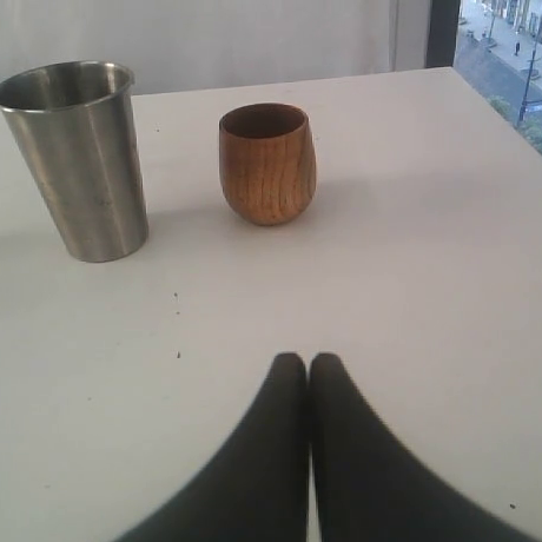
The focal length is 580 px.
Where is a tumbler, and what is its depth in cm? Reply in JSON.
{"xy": [77, 159], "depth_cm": 38.2}
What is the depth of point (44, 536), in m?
0.27
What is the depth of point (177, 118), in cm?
67.1
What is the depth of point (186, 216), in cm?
49.9
